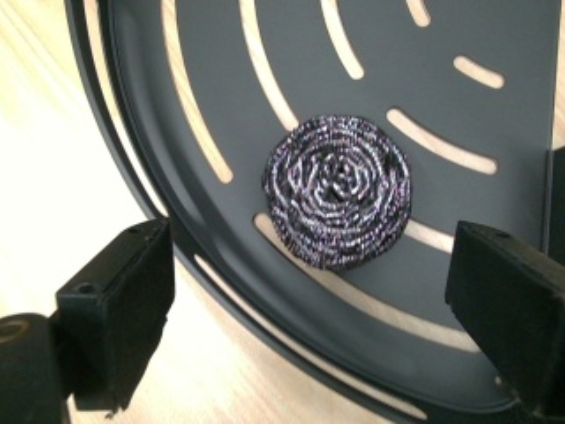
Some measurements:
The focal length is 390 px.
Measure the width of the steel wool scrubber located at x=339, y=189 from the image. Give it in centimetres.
6
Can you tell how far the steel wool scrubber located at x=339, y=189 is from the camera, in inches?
6
